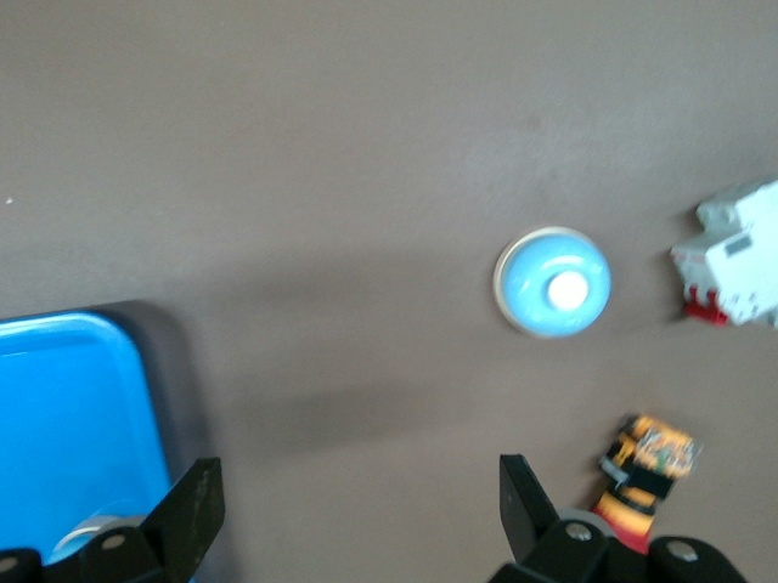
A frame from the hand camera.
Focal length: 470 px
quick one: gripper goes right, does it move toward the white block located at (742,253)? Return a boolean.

true

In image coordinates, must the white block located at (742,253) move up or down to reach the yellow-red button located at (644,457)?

down

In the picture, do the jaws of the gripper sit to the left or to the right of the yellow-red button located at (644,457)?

left

